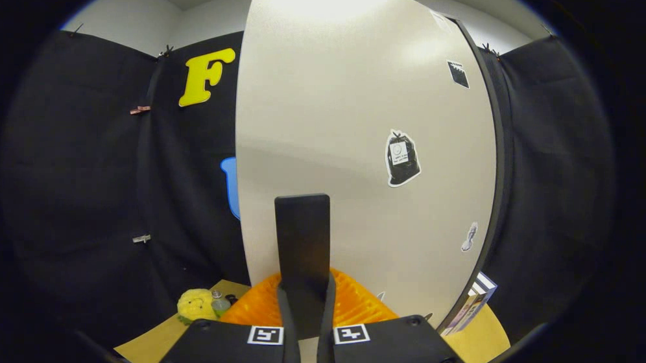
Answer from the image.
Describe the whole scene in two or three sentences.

A large, pale, door-like panel with several stickers on it stands upright in front of the gripper. Dark material surrounds it on both sides, and large colourful letters are visible to its left. A few small items, including a fuzzy toy, sit near the bottom left.

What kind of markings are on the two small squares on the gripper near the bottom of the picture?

Black-and-white square marker patterns

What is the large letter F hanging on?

A black cloth

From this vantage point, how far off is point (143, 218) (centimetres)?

68.2 centimeters

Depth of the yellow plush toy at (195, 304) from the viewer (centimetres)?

45.7 centimeters

